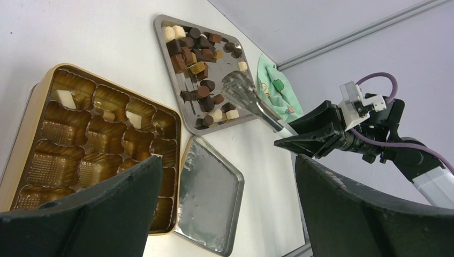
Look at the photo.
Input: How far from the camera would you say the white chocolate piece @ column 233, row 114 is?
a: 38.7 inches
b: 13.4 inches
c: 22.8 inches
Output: c
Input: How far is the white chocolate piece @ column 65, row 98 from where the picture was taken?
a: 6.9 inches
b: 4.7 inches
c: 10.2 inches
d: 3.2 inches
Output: c
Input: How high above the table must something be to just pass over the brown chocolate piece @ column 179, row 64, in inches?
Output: 0.6 inches
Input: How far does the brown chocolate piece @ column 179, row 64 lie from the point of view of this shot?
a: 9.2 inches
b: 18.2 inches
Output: b
